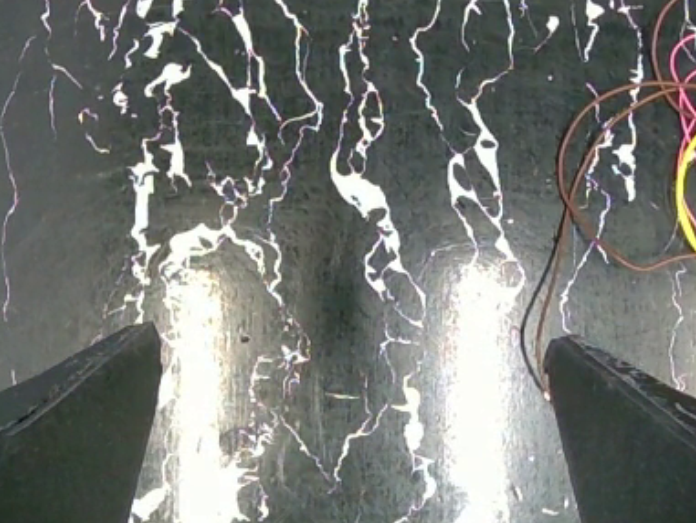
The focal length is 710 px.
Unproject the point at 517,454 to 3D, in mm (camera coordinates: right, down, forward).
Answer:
(80, 90, 332)

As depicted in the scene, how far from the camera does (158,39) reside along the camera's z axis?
0.33 metres

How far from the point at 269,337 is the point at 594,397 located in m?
0.23

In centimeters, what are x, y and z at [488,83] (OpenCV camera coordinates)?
(6.6, -8.4, 33.4)

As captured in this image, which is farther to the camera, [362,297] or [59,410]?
[362,297]

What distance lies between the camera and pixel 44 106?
1.086 ft

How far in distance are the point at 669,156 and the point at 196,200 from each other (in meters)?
0.22

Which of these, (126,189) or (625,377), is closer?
(625,377)

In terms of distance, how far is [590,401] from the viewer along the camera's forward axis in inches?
4.81

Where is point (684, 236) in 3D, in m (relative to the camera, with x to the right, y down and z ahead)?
(0.160, -0.012, 0.334)

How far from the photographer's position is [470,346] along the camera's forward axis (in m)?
0.33

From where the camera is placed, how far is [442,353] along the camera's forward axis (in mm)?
332

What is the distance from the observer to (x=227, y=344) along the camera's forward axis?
13.02 inches

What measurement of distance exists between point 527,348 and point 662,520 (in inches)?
9.56

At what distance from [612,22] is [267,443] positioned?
0.26m

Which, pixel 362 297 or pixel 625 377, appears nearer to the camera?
pixel 625 377

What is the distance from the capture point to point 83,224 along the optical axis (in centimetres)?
33.1

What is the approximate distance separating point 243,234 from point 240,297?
2.9cm

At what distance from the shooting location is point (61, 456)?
0.10 meters

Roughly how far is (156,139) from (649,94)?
234mm

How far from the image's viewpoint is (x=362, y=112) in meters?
0.33
